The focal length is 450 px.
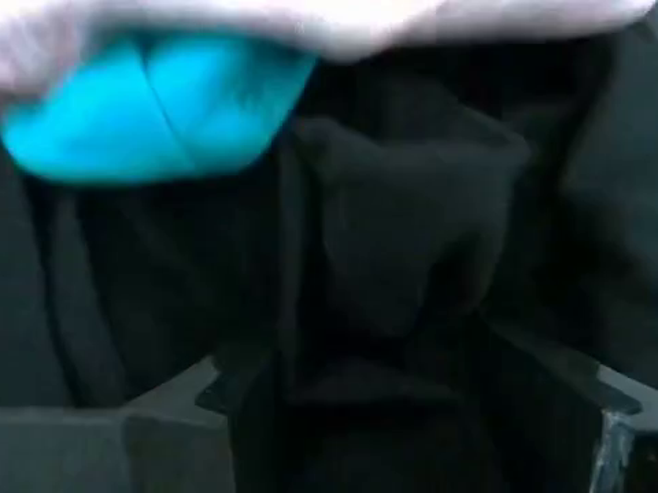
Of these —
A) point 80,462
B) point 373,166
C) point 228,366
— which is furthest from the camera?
point 373,166

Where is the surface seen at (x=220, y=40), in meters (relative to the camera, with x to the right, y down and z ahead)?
(-0.020, -0.037, 0.080)

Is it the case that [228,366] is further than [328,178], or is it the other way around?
[328,178]

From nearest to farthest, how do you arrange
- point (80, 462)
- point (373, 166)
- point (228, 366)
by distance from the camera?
point (80, 462)
point (228, 366)
point (373, 166)

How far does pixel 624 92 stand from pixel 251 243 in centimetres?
9.6

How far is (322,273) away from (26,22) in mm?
74

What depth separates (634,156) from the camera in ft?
0.334

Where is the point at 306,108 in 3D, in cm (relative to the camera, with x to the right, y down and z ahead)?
(-0.5, -3.3, 10.5)

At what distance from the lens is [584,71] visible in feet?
0.362

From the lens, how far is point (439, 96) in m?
0.103

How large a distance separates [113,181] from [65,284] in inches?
1.07

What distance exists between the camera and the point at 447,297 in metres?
0.098

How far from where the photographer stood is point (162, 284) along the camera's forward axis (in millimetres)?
101

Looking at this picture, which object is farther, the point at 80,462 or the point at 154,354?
the point at 154,354

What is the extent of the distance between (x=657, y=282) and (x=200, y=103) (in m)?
0.101

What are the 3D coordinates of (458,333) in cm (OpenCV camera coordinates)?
(2.9, 2.0, 10.0)

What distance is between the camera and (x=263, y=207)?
0.337 feet

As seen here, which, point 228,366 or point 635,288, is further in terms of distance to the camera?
point 635,288

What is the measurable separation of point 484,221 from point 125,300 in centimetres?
8.0

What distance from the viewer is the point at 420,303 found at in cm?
9.6

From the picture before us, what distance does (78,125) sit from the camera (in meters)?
0.085

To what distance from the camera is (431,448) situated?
0.095m

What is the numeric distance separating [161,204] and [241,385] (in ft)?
0.183
